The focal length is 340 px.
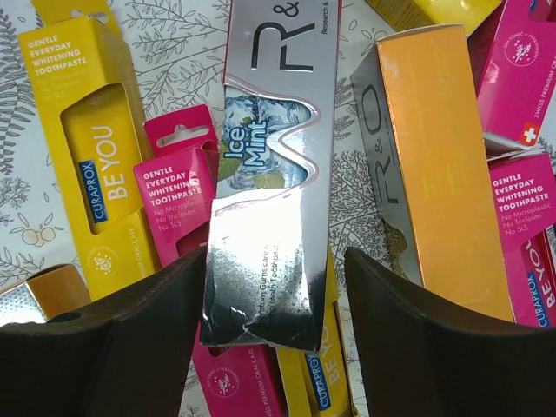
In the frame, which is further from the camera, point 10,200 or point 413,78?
point 10,200

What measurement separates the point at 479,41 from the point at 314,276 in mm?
154

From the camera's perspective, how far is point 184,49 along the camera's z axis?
0.636 ft

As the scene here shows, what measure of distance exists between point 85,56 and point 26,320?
0.129m

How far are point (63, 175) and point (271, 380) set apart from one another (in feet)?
0.477

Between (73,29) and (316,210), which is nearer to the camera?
(316,210)

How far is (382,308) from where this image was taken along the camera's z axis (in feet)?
0.318

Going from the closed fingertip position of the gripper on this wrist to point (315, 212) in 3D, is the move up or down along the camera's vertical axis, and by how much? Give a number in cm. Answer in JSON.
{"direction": "up", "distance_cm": 1.9}

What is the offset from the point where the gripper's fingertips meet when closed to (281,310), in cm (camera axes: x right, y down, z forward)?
(0.3, 1.6, -2.6)

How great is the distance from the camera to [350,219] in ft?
0.666

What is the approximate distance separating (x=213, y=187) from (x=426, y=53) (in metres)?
0.115

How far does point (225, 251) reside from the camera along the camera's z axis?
0.127m

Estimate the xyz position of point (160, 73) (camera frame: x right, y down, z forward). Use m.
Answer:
(-0.068, -0.080, 0.194)

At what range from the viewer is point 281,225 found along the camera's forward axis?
0.128 metres

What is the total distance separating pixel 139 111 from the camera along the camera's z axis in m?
0.188

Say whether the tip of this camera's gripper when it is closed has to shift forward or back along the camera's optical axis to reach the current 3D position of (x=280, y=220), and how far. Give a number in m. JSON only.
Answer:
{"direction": "back", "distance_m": 0.020}

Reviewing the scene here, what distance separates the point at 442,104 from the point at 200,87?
5.06 inches

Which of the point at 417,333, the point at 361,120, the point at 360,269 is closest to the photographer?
the point at 417,333

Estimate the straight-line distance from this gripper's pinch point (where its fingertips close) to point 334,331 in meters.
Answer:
0.068

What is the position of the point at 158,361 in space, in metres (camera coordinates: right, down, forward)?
(-0.032, 0.040, 0.092)

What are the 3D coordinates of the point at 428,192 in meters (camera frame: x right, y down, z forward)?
(0.068, -0.009, 0.155)

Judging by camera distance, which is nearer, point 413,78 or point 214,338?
point 214,338

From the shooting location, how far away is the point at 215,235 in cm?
12.9

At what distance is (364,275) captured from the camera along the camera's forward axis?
11.8 centimetres

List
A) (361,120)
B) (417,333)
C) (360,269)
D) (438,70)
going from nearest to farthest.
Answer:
1. (417,333)
2. (360,269)
3. (438,70)
4. (361,120)

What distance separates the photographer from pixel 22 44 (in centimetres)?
16.1

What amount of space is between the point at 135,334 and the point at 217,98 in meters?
0.151
